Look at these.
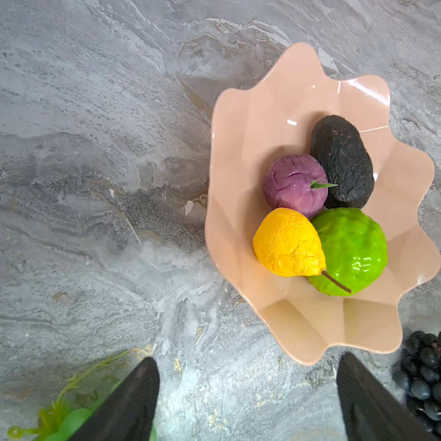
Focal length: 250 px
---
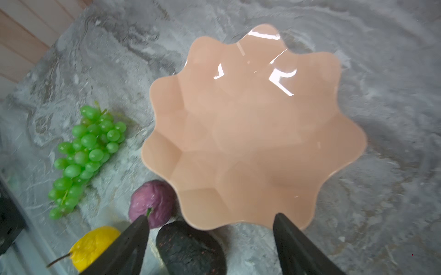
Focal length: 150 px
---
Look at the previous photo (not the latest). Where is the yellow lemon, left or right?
right
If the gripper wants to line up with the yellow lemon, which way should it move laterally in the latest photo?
left
